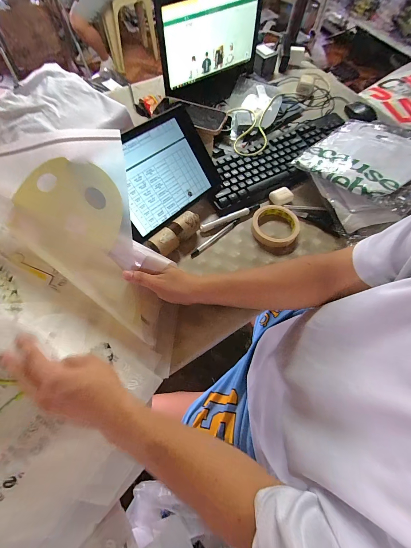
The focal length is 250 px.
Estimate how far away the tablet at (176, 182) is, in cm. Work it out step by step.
Opposite edges: (134, 127), (180, 215)
Real span across the view ~ 18.4 cm
Span in pixels = sqrt((180 - 134)**2 + (215 - 127)**2) = 99 px
Depth = focal length * real span / span in pixels = 250 * 18.4 / 99 = 46.5 cm
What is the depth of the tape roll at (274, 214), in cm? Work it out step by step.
Opposite edges: (251, 226), (300, 226)
Real span across the view ~ 10.1 cm
Span in pixels = 300 - 251 = 49 px
Depth = focal length * real span / span in pixels = 250 * 10.1 / 49 = 51.5 cm
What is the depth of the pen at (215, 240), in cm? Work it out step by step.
Opposite edges: (190, 257), (238, 220)
Real span across the view ~ 12.1 cm
Span in pixels = sqrt((238 - 190)**2 + (257 - 220)**2) = 61 px
Depth = focal length * real span / span in pixels = 250 * 12.1 / 61 = 49.6 cm
